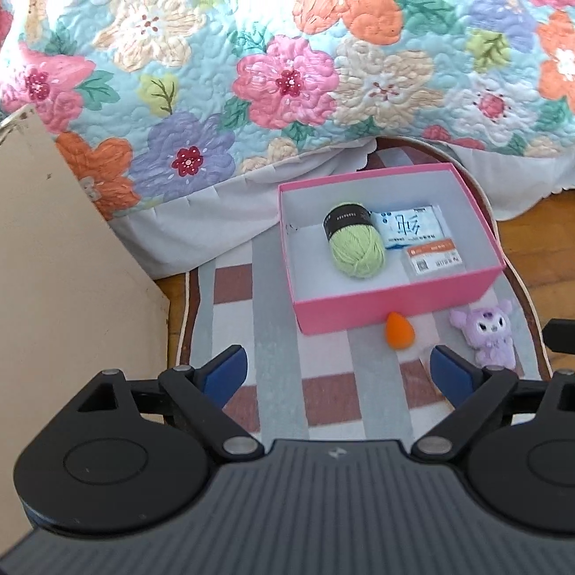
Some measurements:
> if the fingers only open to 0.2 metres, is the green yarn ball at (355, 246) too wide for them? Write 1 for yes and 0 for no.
0
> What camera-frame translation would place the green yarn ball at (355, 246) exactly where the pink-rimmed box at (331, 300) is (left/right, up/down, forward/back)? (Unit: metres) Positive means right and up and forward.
[-0.033, -0.068, -0.085]
